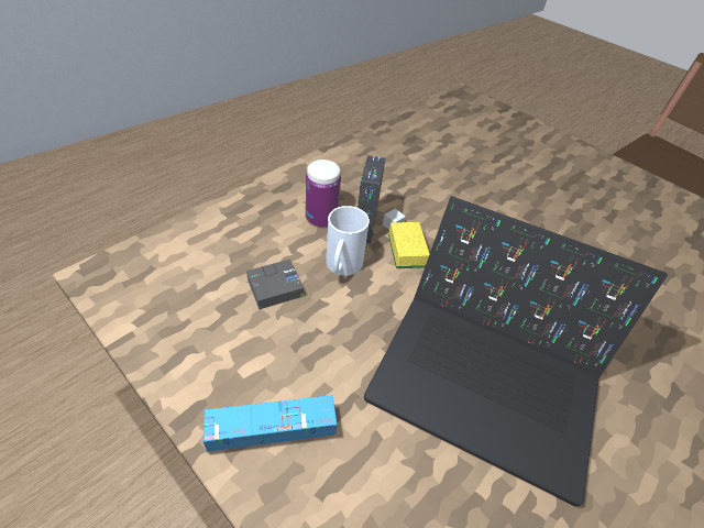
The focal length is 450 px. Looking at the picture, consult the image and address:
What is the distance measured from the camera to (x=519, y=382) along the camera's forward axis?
749 mm

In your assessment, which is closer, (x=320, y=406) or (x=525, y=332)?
(x=320, y=406)

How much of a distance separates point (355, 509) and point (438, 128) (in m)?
1.025

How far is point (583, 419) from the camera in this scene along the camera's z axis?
0.715 meters

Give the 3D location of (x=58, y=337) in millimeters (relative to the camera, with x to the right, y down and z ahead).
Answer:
(-1119, 279, 1731)

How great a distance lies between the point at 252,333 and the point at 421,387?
30.1 centimetres

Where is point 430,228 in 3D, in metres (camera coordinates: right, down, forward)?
(0.175, -0.079, 1.008)

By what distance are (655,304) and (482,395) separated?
455mm

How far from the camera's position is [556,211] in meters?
1.083

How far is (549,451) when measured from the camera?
2.217 ft

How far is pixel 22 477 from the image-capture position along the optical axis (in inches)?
54.94

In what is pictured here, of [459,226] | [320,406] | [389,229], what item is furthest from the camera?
[389,229]

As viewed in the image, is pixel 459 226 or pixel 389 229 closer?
pixel 459 226

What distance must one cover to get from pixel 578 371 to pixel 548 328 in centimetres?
9.0

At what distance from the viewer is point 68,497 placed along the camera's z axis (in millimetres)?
1369

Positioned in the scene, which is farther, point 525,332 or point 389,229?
point 389,229

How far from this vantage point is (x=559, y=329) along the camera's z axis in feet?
2.508

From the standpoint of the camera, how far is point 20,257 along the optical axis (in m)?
1.976

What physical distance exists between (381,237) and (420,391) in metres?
0.365

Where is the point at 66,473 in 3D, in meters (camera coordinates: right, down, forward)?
(-0.890, 0.653, 1.414)

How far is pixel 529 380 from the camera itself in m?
0.754

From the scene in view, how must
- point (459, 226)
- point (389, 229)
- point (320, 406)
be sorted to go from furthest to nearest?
point (389, 229) → point (459, 226) → point (320, 406)

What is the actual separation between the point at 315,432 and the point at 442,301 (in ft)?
1.082
